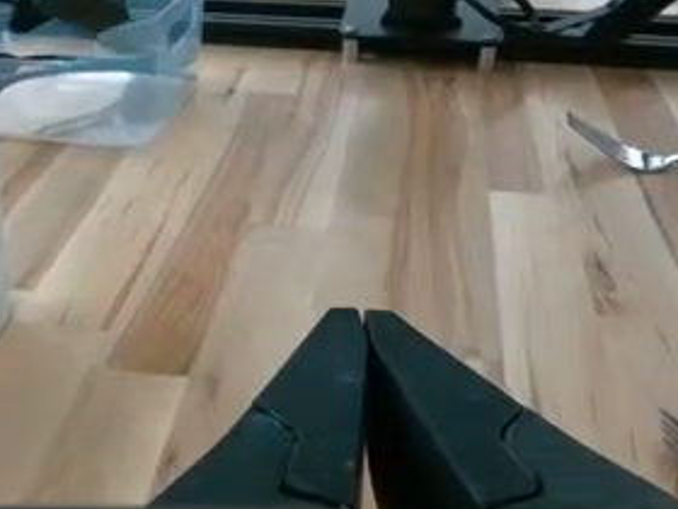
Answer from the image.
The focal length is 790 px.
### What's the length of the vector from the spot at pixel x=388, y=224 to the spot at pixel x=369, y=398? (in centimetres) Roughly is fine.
approx. 35 cm

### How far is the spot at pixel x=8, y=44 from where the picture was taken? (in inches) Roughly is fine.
approx. 24 in

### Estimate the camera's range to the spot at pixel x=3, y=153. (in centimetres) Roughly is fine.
approx. 49 cm

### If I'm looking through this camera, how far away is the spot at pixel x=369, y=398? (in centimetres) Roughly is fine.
approx. 9 cm

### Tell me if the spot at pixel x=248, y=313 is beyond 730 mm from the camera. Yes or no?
no

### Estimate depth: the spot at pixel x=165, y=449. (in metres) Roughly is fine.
approx. 0.30 m

